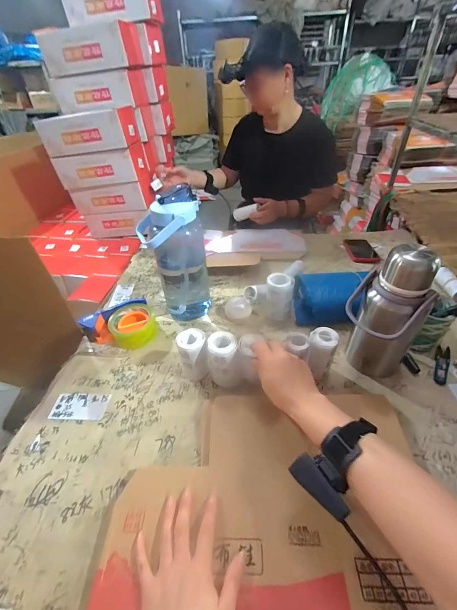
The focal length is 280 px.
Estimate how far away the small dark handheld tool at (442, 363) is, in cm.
52.6
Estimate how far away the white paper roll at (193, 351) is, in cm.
50.9
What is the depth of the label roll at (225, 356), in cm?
49.8
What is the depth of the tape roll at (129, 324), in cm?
61.8
